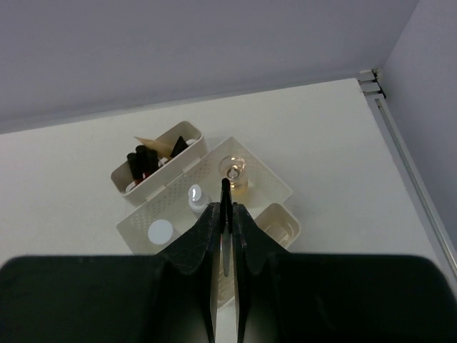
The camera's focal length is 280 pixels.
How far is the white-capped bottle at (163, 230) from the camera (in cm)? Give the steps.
Physical span ≈ 2.9 cm
Edge pixels: (151, 240), (171, 225)
Apparent span = √((171 − 151)² + (240 − 225)²) = 25 px
Depth = focal length × physical span ÷ apparent span = 280 × 2.9 ÷ 25 = 32.5 cm
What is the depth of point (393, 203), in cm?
43.4
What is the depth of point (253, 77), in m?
0.552
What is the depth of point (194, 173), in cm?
39.6
